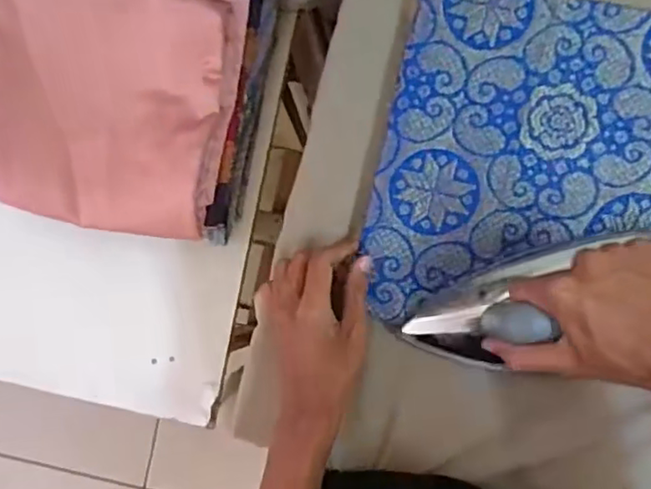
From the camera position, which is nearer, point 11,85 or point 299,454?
point 299,454

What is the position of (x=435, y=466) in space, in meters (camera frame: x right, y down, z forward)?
(0.090, 0.182, 0.502)

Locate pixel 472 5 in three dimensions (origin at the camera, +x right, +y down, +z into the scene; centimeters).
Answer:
(11.6, -18.9, 51.2)

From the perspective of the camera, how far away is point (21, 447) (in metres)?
1.377

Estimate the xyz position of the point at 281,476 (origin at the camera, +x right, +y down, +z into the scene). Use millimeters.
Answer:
(-32, 167, 437)

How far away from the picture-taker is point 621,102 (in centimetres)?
51.1

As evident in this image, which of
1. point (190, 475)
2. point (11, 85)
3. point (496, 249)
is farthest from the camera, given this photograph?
point (190, 475)

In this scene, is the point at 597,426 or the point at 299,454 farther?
the point at 597,426

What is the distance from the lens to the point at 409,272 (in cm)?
50.3

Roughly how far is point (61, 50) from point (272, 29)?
0.688 feet

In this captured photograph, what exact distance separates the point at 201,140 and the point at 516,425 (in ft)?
1.228

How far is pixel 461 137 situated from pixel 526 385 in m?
0.212

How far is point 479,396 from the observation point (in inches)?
20.29

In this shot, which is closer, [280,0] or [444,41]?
[444,41]

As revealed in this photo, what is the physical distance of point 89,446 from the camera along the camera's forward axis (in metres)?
1.391

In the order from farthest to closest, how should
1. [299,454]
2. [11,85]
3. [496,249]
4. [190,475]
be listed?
[190,475] > [11,85] > [496,249] > [299,454]

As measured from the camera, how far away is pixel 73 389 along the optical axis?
664mm

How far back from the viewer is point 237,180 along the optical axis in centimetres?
64.1

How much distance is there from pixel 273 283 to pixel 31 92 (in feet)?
1.057

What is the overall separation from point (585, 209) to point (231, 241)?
0.340 meters

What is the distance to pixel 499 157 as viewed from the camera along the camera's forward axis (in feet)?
1.663

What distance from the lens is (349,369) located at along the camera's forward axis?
1.530 ft

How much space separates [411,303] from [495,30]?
0.227 metres
